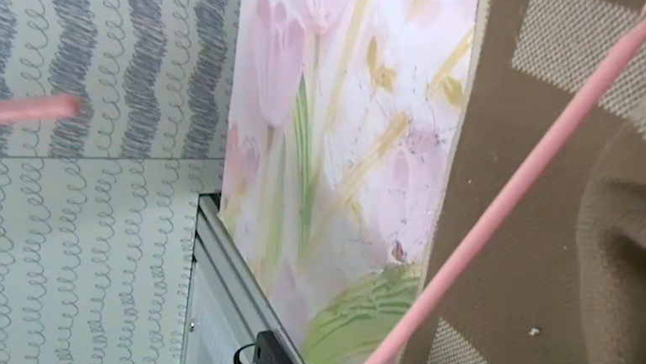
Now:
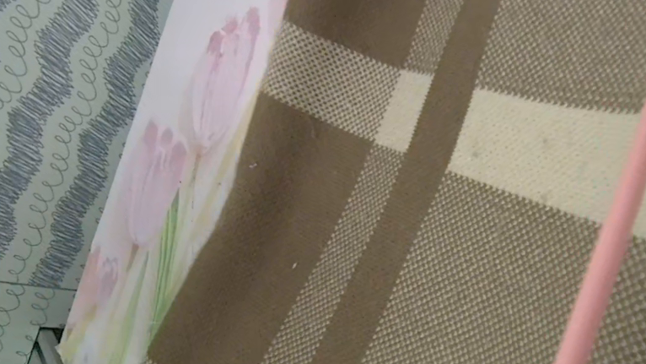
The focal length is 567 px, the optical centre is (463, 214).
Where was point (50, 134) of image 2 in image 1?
[168, 12]
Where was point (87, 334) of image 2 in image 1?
[242, 206]
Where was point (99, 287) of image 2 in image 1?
[245, 164]
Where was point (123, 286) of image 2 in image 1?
[266, 166]
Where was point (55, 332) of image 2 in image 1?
[213, 198]
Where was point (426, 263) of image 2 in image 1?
hidden
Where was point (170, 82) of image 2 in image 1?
out of view
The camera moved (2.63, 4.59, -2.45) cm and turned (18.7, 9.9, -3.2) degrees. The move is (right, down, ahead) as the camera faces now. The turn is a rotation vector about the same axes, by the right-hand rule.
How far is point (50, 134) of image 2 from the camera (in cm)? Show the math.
In image 1: (168, 12)
Lens distortion: small, but non-square pixels can throw off triangulation
Depth by eye ≈ 52.4 cm
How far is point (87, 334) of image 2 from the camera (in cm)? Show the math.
In image 1: (242, 206)
Lens distortion: small, but non-square pixels can throw off triangulation
Depth by eye ≈ 48.3 cm
